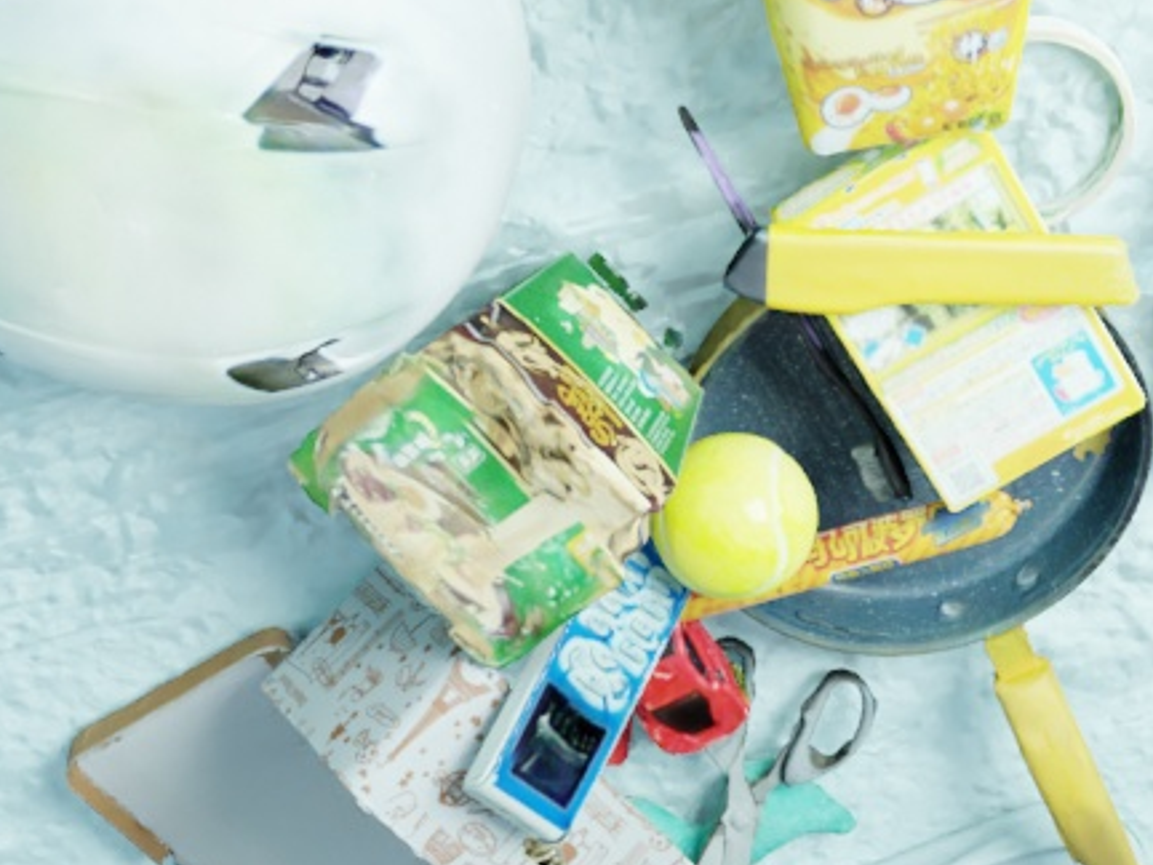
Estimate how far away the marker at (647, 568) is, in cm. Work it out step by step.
Edges: (644, 544), (625, 764)
Actual size across the view ≈ 9.8 cm
Apparent size = √((644 - 625)² + (764 - 544)²) = 221 px
Focal length ≈ 2450 px
Distance from the camera = focal length × actual size / apparent size = 2450 × 9.8 / 221 = 108.6 cm
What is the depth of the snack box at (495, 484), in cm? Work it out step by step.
Edges: (387, 566), (667, 347)
Actual size across the view ≈ 13.7 cm
Apparent size = √((667 - 387)² + (566 - 347)²) = 355 px
Distance from the camera = focal length × actual size / apparent size = 2450 × 13.7 / 355 = 94.5 cm
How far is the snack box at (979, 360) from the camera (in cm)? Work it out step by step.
Edges: (861, 158), (1041, 464)
Actual size across the view ≈ 13.4 cm
Apparent size = √((1041 - 861)² + (464 - 158)²) = 355 px
Distance from the camera = focal length × actual size / apparent size = 2450 × 13.4 / 355 = 92.5 cm
